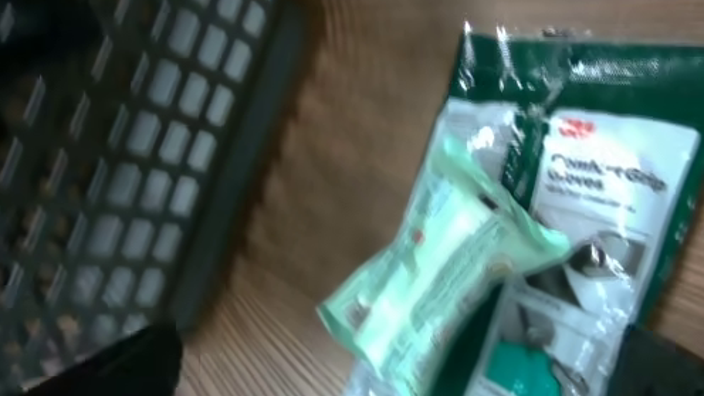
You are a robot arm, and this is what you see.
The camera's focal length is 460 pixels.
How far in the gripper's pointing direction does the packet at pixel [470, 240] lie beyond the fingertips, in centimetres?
9

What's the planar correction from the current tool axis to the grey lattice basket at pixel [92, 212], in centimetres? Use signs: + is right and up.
(-19, -7)

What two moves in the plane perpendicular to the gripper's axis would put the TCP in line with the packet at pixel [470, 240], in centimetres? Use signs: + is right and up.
(3, -3)

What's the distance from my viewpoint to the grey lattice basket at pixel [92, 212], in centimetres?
29

